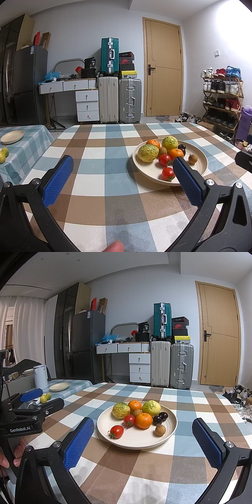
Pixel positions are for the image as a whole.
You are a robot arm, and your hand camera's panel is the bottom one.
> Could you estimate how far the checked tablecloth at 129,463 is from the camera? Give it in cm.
Looks like 17.7 cm.
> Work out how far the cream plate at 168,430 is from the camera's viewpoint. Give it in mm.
It's about 251 mm away.
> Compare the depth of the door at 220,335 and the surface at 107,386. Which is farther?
The more distant is the door at 220,335.
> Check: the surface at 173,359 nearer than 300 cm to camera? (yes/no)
Yes
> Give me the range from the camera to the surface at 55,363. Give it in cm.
Looks like 259.5 cm.
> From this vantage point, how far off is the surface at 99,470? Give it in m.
The surface at 99,470 sits about 0.160 m away.
